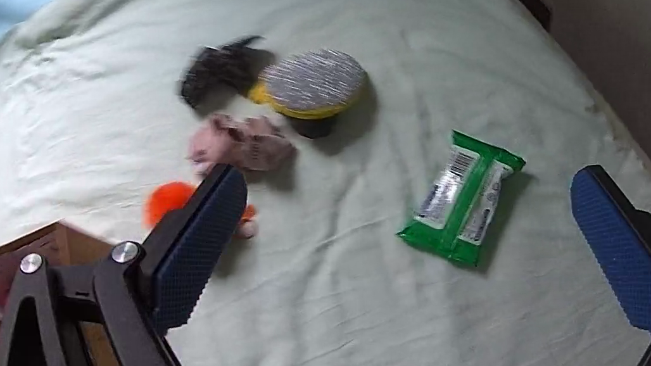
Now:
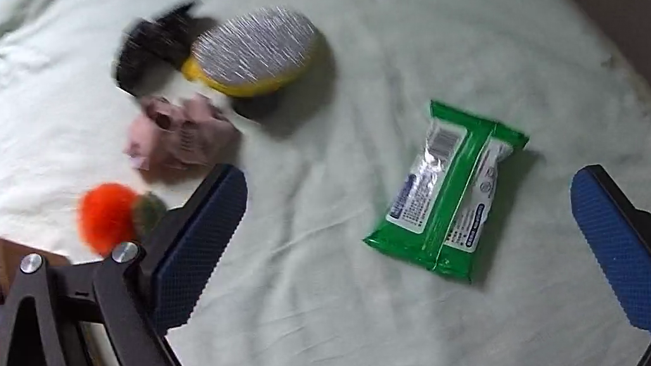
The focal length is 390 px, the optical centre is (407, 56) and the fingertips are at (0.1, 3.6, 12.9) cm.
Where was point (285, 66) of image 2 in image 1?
[340, 98]
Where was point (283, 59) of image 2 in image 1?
[338, 91]
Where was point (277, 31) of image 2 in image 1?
[332, 69]
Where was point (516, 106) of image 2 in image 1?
[517, 139]
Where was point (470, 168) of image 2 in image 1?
[480, 182]
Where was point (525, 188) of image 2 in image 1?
[522, 200]
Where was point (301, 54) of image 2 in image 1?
[352, 88]
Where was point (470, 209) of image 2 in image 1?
[478, 212]
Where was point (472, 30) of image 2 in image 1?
[487, 78]
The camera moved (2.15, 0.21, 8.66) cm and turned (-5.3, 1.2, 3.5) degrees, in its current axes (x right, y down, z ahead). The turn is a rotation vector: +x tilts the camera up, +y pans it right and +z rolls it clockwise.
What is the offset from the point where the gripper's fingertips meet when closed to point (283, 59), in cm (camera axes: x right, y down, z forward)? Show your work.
In image 1: (338, 91)
Lens distortion: too large to triangulate
Depth by eye ≈ 28.8 cm
Right of the camera ≈ -9.5 cm
Down from the camera ≈ 0.2 cm
From the fingertips = (right, down, depth) − fingertips = (-9.5, 0.2, 28.8) − (0.1, 3.6, 12.9) = (-9.6, -3.4, 15.9) cm
Is that point where the fingertips would close? no
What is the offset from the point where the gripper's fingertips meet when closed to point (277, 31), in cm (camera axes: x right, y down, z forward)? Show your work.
In image 1: (332, 69)
Lens distortion: too large to triangulate
Depth by eye ≈ 30.4 cm
Right of the camera ≈ -10.6 cm
Down from the camera ≈ -2.0 cm
From the fingertips = (right, down, depth) − fingertips = (-10.6, -2.0, 30.4) − (0.1, 3.6, 12.9) = (-10.7, -5.6, 17.5) cm
Is that point where the fingertips would close? no
